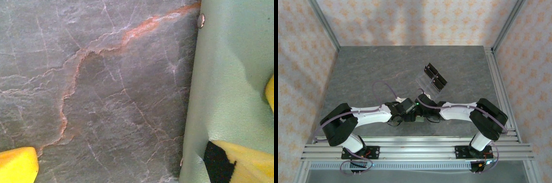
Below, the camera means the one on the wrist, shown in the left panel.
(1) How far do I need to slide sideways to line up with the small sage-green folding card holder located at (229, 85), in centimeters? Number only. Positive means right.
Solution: 5.3
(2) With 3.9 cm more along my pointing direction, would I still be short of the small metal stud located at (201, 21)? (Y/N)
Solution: N
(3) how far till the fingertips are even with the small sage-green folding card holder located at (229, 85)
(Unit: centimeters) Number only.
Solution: 1.3
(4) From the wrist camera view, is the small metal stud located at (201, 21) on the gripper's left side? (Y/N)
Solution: N
